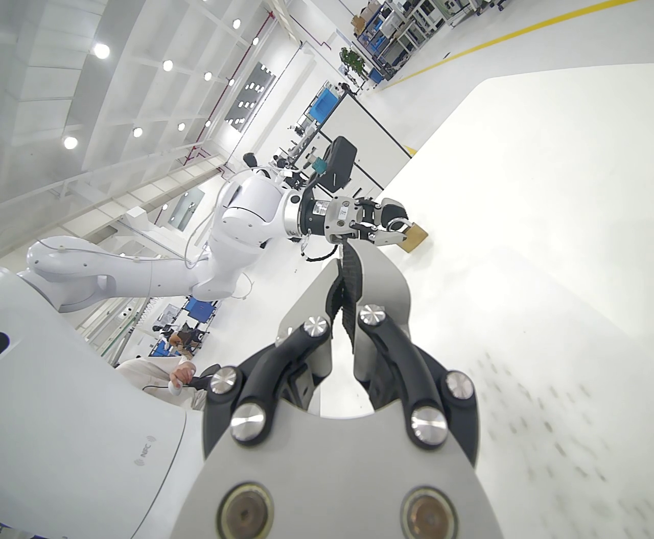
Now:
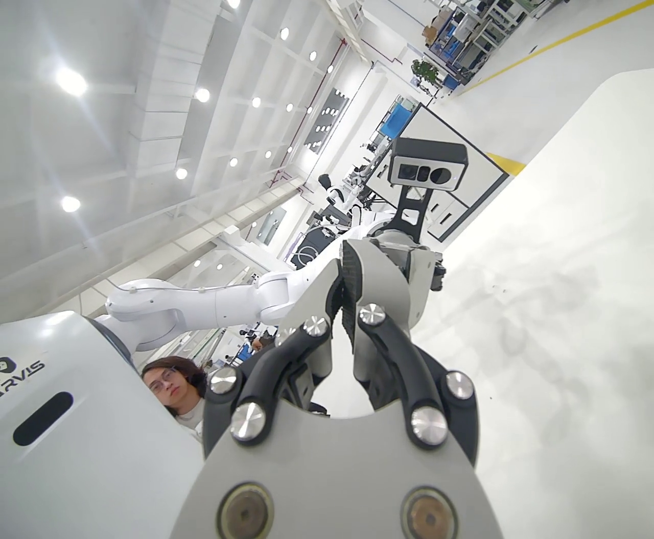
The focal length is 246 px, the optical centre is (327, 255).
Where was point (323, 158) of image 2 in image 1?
[246, 137]
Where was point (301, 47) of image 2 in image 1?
[223, 12]
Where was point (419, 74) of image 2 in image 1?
[347, 62]
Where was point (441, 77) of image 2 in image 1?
[367, 69]
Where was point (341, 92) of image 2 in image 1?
[267, 67]
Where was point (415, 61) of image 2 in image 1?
[343, 49]
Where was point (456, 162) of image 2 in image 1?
moved
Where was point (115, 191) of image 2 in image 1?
out of view
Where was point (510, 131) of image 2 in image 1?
[421, 127]
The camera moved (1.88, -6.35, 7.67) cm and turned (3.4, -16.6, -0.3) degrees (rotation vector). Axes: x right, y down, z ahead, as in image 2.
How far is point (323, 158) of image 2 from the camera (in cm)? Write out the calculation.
Match in image 1: (246, 137)
Lens distortion: small
Without the rotation = (246, 137) rotated by (-3.4, 16.6, 0.3) degrees = (322, 160)
Shift in y = 160 - 158 = 2 px, too small to triangulate
Depth ≈ 591.0 cm
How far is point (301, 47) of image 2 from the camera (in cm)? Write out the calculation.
Match in image 1: (223, 12)
Lens distortion: too large to triangulate
Depth ≈ 459.3 cm
